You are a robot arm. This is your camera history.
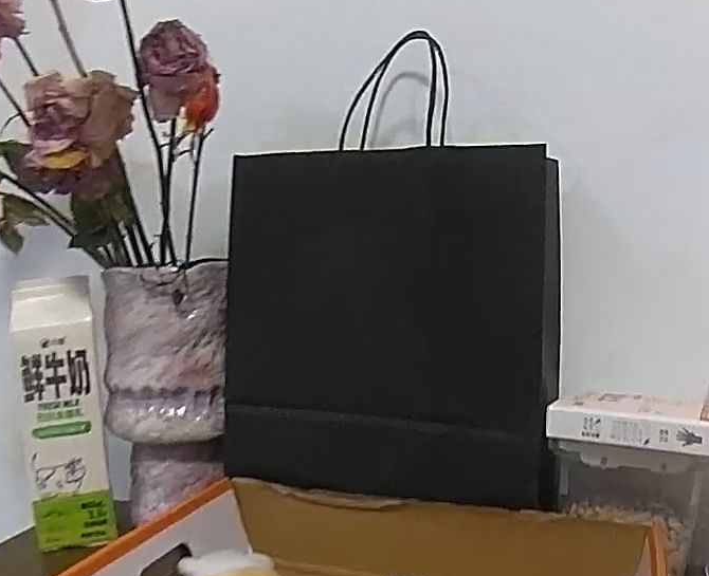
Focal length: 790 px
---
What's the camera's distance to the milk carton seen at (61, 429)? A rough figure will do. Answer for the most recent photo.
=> It's roughly 25 inches from the lens.
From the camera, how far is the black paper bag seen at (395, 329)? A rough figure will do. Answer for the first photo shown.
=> I'd say 23 inches.
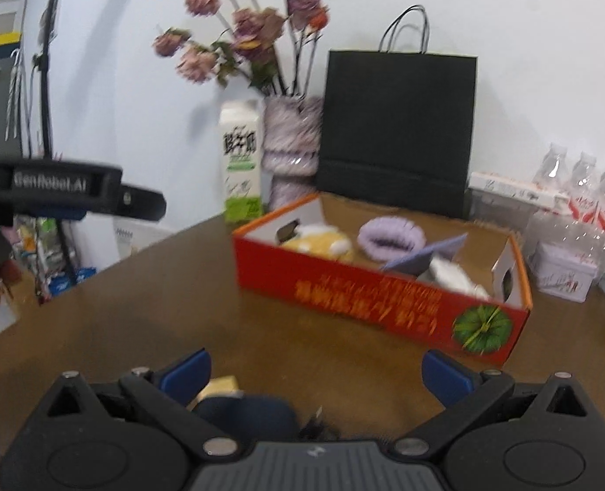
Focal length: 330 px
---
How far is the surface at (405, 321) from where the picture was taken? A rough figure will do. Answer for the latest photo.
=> The depth is 12 inches.
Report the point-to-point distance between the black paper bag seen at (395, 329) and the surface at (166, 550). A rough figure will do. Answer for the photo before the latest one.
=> 9 inches or so.
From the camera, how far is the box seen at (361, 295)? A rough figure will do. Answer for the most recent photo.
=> Looks like 13 inches.
